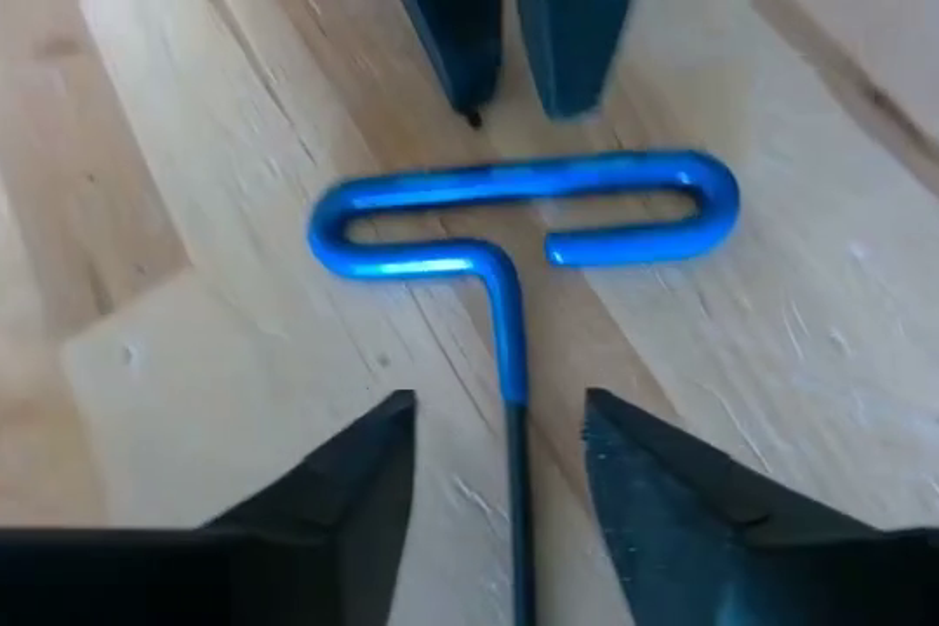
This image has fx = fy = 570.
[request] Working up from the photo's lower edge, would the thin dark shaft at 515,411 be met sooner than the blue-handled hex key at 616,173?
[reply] Yes
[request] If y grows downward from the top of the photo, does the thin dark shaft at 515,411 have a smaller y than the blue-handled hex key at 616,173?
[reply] No
